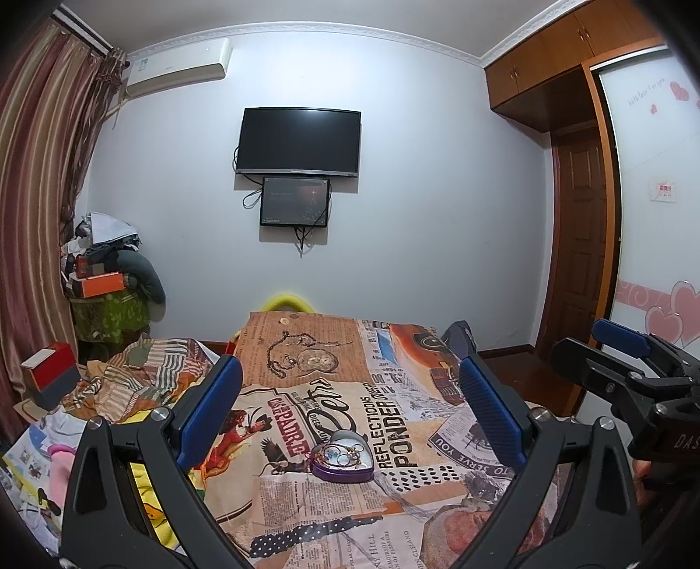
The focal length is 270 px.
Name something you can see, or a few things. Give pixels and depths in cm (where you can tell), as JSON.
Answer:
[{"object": "loose chain necklace", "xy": [273, 365]}, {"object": "wooden door", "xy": [582, 245]}, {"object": "purple heart-shaped tin", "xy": [343, 455], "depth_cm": 36.8}, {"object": "red box", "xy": [48, 372]}]

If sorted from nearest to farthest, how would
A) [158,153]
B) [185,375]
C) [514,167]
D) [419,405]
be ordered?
[419,405]
[185,375]
[158,153]
[514,167]

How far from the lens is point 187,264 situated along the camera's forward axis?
1.50 meters

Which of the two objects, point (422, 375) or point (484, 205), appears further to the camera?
point (484, 205)

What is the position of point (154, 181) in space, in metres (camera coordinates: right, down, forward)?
(-1.318, -0.672, 1.351)

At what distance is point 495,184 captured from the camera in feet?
5.67

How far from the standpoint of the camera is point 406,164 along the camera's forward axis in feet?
5.27

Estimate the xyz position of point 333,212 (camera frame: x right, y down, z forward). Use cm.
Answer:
(-10.9, -42.1, 159.6)

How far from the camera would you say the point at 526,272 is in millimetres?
1914

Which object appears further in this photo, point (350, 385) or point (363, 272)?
point (363, 272)

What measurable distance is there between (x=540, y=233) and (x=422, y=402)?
2.08m

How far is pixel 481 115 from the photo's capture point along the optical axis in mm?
1617

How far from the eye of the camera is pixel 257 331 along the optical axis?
32.95 inches

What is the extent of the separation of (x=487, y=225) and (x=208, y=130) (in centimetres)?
205.3

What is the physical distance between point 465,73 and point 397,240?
5.077 ft

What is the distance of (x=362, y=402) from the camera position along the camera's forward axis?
0.54m

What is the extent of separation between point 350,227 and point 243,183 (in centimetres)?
72.3

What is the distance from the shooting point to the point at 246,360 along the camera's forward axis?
0.71 metres
